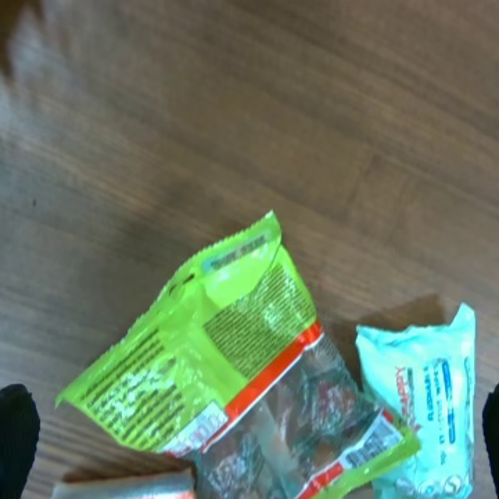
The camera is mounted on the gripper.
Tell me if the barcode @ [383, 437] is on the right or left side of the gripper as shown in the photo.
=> right
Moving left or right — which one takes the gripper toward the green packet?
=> left
